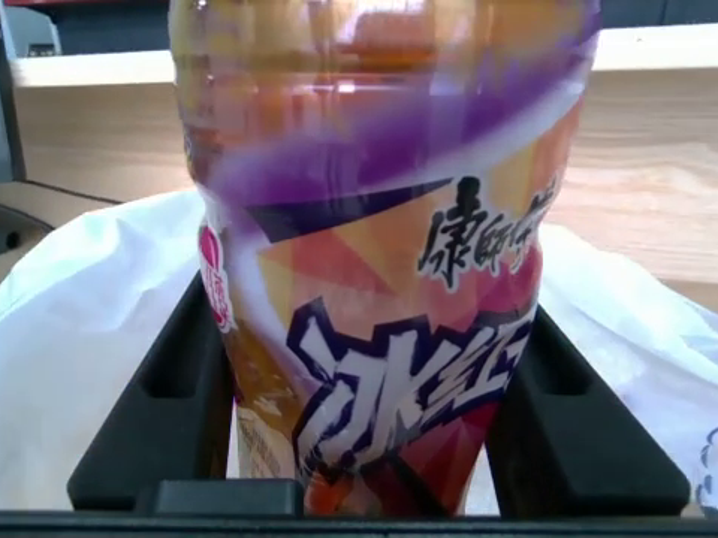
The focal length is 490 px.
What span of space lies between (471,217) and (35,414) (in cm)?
11.1

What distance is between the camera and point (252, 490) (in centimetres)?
6.0

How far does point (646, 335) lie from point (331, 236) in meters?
0.195

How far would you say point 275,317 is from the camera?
0.068 metres

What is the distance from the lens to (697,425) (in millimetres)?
202

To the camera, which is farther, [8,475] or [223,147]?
[8,475]

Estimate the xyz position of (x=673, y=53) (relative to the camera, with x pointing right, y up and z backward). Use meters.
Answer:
(0.151, 0.104, -0.250)

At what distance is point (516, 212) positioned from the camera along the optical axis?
0.067 m

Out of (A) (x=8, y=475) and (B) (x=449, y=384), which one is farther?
(A) (x=8, y=475)

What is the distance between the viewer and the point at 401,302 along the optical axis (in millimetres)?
66

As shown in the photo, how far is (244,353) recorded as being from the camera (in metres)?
0.077

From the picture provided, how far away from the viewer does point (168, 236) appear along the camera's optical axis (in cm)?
14.3

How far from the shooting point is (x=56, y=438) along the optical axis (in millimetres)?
118

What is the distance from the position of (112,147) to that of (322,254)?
471mm

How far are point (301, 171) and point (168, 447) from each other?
0.144 feet

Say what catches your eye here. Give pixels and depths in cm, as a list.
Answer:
- bottle (383, 238): 6.1 cm
- bag (2, 372): 10.0 cm

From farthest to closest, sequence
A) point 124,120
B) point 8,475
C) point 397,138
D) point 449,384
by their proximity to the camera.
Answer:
point 124,120 → point 8,475 → point 449,384 → point 397,138

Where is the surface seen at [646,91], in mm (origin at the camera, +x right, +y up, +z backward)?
(198, 123, -358)
